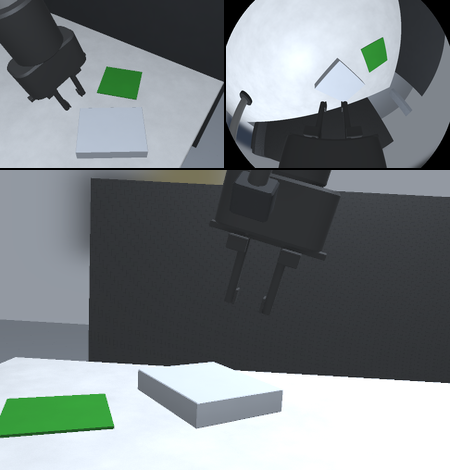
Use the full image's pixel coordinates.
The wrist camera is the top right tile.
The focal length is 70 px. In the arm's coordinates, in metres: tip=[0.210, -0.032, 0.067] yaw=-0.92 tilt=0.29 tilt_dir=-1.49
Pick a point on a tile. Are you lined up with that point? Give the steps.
Tile: at (375, 54)
Going straight down, the gripper lands at: (326, 77)
Error right in the picture ≈ 0.168 m
Error up in the picture ≈ 0.052 m
Picture right, in the arm's axes = (cos(yaw), sin(yaw)) = (cos(-0.92), sin(-0.92)) = (0.606, -0.796)
Picture up, in the arm's axes = (-sin(yaw), cos(yaw)) = (0.796, 0.606)
Move = error right × picture right + error up × picture up = 0.168 × (0.606, -0.796) + 0.052 × (0.796, 0.606) = (0.143, -0.102) m
Target = tip + move = (0.210, -0.032) + (0.143, -0.102) = (0.353, -0.134) m
Distance to move = √(0.143² + (-0.102)²) = 0.176 m
Lined up (within 0.02 m)? 0.176 ≥ 0.02, so no
